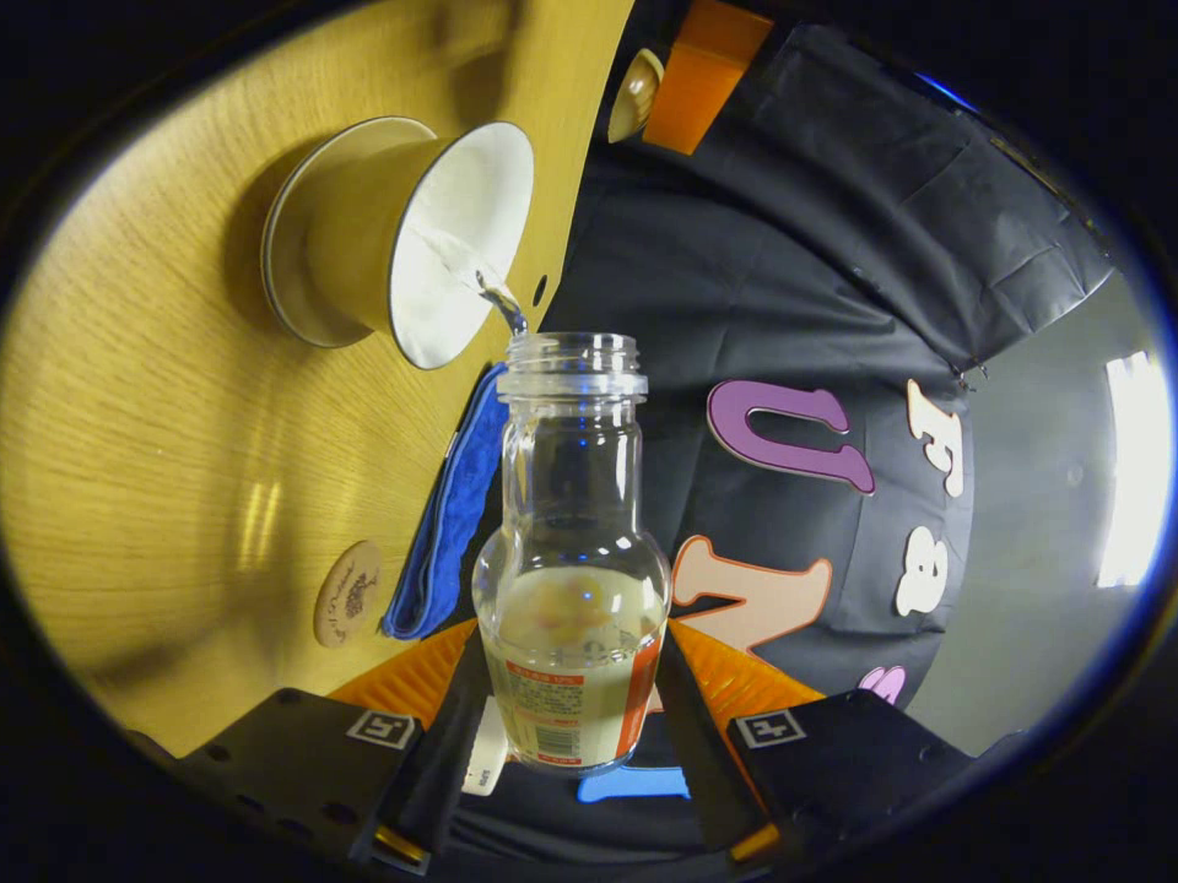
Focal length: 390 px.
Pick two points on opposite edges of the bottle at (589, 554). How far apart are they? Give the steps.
Actual size ≈ 5.0 cm
Edges: (479, 554), (662, 554)
Size in the image = 662 - 479 = 183 px
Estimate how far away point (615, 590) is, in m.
0.092
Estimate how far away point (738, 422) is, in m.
0.664
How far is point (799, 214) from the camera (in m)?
0.614
